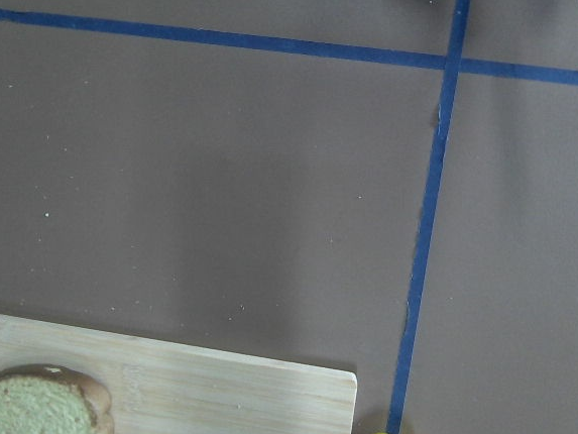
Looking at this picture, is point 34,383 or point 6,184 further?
point 6,184

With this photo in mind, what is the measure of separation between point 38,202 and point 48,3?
158 mm

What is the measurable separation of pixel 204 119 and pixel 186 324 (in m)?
0.163

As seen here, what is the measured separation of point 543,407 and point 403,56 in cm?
28.3

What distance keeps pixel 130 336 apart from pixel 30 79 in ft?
0.726

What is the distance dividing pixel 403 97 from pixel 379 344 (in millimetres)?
188

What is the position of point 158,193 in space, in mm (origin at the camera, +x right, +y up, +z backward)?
(-103, 19, -369)

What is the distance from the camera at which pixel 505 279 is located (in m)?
0.348

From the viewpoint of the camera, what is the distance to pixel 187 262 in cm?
36.9

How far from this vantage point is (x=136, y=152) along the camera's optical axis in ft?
1.209

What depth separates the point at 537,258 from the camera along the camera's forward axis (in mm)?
345

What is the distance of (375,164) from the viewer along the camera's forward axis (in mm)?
352

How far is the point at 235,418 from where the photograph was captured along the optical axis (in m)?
0.358

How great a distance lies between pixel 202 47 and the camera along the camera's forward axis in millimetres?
359

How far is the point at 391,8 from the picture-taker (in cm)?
34.5

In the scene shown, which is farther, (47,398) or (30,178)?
(30,178)

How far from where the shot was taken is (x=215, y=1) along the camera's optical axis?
356mm

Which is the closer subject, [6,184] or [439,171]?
[439,171]

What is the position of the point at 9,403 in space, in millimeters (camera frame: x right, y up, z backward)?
(-214, -143, -353)

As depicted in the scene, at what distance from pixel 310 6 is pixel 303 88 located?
0.060m

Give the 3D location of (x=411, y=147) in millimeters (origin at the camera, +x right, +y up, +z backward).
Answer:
(91, 51, -349)
